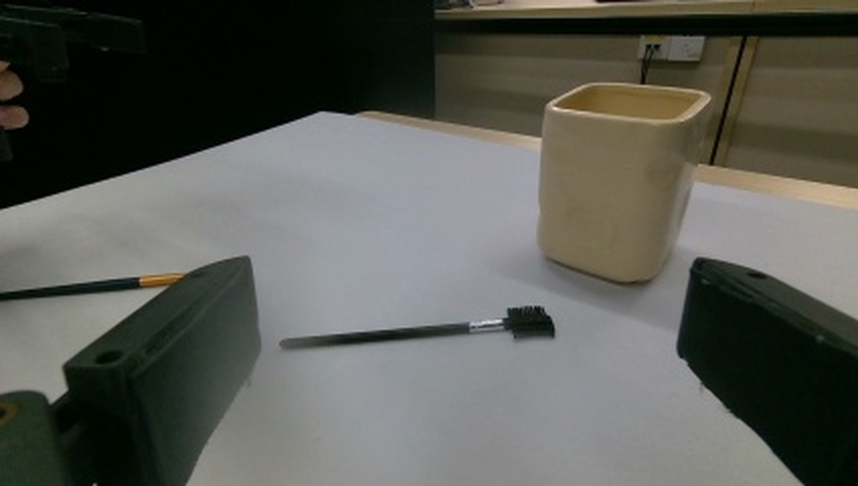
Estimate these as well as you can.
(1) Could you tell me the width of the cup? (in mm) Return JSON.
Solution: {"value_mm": 86}
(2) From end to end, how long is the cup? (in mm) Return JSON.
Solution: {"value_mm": 133}
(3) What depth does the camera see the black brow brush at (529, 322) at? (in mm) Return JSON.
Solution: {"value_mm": 259}
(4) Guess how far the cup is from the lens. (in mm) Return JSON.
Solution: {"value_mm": 235}
